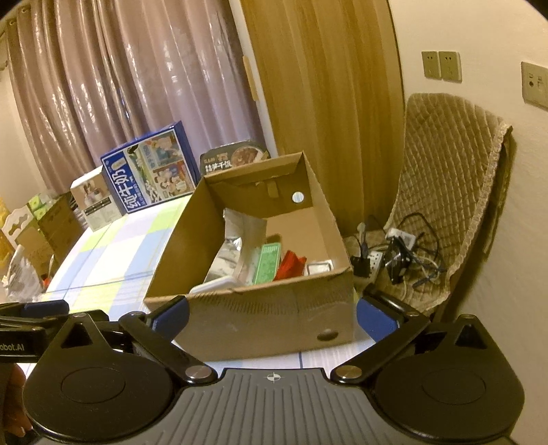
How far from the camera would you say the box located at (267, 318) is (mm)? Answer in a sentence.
The z-distance from the camera to the box located at (267, 318) is 247 mm.
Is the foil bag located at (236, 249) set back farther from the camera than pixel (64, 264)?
no
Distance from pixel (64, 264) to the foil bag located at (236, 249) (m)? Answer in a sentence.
The segment joining the foil bag located at (236, 249) and pixel (64, 264) has a length of 0.685 m.
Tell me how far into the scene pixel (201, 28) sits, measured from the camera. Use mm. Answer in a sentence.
Relative to the camera, pixel (201, 28) sits at a depth of 1121 mm.
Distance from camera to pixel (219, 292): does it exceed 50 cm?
no
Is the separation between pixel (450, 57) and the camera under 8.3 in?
no
